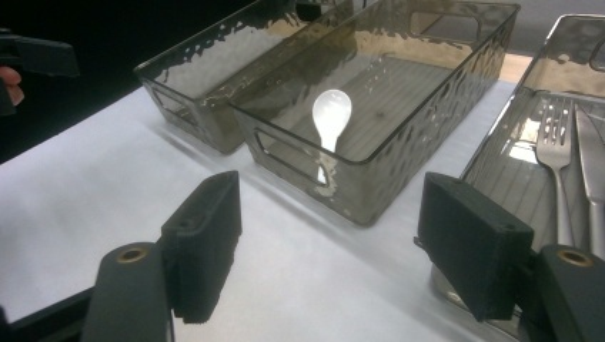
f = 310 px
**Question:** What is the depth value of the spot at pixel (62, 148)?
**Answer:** About 0.430 m.

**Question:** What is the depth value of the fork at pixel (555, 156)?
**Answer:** About 0.262 m.

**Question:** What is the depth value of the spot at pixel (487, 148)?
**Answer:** About 0.199 m.

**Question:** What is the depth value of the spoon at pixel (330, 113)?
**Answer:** About 0.335 m.

